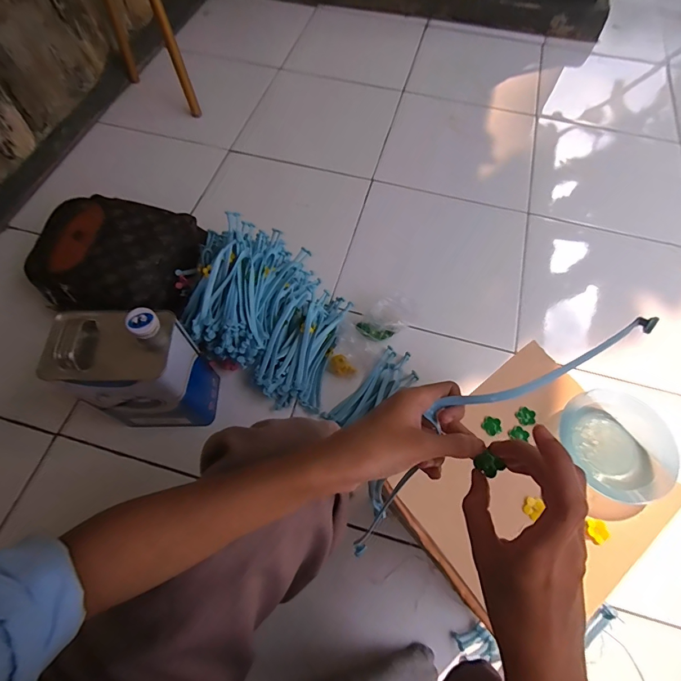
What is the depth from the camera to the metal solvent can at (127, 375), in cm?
61.1
